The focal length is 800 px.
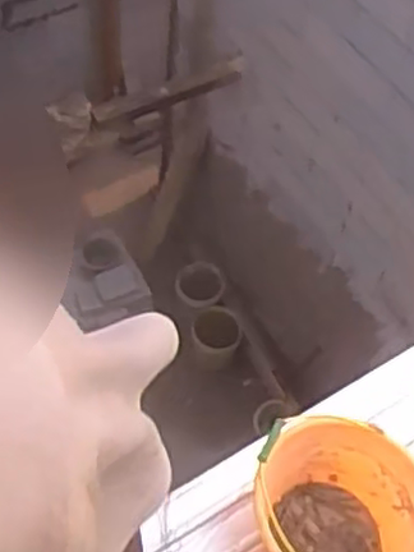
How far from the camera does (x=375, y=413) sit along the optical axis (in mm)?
1579

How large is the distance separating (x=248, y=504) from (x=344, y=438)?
0.211 metres

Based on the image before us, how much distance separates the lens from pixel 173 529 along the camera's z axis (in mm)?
1449

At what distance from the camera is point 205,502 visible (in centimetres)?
147.5

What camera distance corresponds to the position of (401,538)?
1.428 meters

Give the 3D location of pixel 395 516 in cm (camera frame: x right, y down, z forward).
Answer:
(32.0, 40.6, 142.6)

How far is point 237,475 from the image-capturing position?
4.894ft

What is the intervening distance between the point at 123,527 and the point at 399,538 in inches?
46.30

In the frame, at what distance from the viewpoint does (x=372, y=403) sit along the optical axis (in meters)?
1.588

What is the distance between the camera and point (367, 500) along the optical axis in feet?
4.805

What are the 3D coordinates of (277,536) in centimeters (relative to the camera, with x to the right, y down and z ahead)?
(11.3, 41.3, 134.0)

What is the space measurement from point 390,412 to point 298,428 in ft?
0.861

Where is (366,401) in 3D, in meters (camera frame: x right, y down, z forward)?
(0.305, 0.238, 1.588)

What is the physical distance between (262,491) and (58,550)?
1206mm

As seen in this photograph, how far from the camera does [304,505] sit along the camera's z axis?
1.492 m

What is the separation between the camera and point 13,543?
0.188 meters

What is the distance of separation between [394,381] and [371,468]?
25.0 cm
